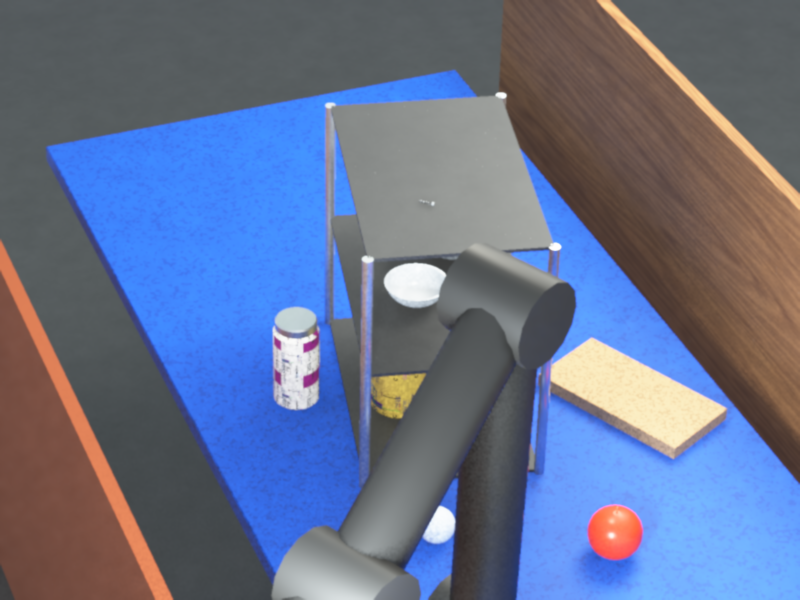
Please tell me the depth of the bowl at (414, 284) as seen from the camera.
Options: 3.40 m | 7.09 m
-> 3.40 m
Does the gap between the lens and the jar at (296, 358) exceed 8 m?
Options: Yes | No
-> No
Guess how far the box at (634, 398) is from the lens.
Options: 16.43 m | 3.49 m | 1.61 m | 7.57 m
-> 3.49 m
Give the 3D distance separating the box at (634, 398) and the spot at (589, 240).
Options: 0.44 m | 0.72 m
-> 0.44 m
Taking depth into account, what's the distance between the jar at (296, 358) and the bowl at (414, 284)?
Options: 0.39 m | 1.48 m | 0.76 m | 0.20 m
-> 0.20 m
From where this photo was taken, how far away is the spot at (567, 357)?
Options: 6.63 m | 1.92 m | 1.03 m | 3.57 m
-> 3.57 m
